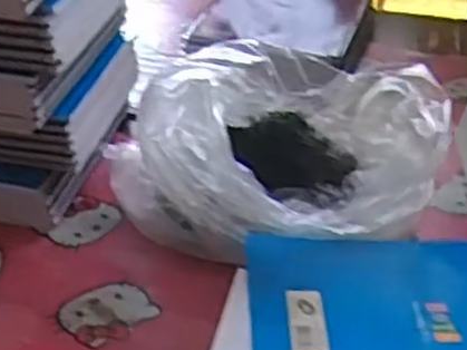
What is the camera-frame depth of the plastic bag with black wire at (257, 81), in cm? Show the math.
Edge pixels: (106, 148), (431, 195)
Physical size across the line of sight ≈ 32.6 cm
Size in pixels = √((431 − 106)² + (195 − 148)²) = 328 px
Focal length ≈ 800 px
Distance from the camera = focal length × physical size / size in pixels = 800 × 32.6 / 328 = 79.5 cm
